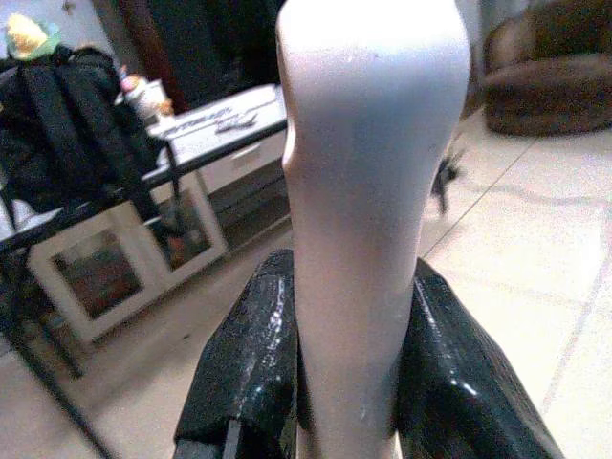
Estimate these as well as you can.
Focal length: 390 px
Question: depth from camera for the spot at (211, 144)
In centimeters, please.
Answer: 90.7 cm

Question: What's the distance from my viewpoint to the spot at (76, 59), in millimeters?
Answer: 664 mm

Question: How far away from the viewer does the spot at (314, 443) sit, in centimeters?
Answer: 7.3 cm

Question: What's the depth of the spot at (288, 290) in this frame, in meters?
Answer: 0.065 m

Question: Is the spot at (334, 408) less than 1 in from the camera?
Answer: no

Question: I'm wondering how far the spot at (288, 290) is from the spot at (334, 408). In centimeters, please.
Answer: 2.2 cm

